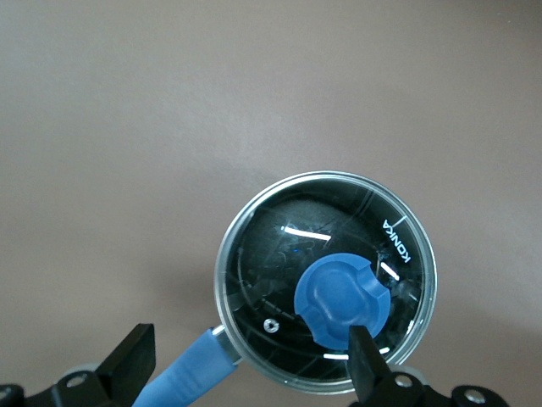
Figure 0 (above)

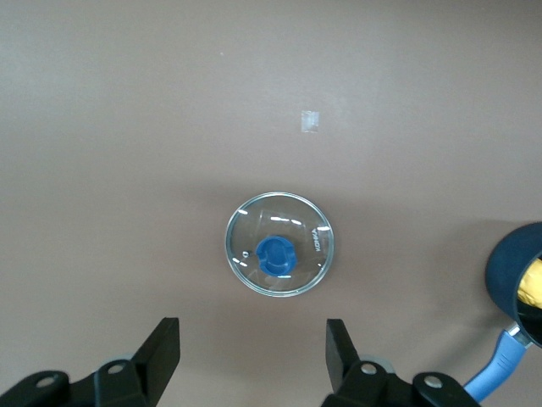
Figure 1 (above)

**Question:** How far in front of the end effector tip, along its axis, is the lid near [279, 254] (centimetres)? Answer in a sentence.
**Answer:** Along the tool axis, the lid near [279, 254] sits beyond the tool tip by 30.0 centimetres.

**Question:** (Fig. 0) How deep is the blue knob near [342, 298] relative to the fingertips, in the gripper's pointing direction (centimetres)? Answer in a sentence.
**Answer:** The remaining forward travel before the fingers are even with the blue knob near [342, 298] is 4.8 centimetres.

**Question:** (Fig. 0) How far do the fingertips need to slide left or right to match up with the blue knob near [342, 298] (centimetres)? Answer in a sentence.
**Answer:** The lateral offset of the blue knob near [342, 298] from the gripper fingertips is 5.5 centimetres right.

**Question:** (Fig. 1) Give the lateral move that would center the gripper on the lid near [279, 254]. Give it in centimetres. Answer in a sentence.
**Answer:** Centering the tool tip on the lid near [279, 254] calls for a sideways translation of 1.9 centimetres right.

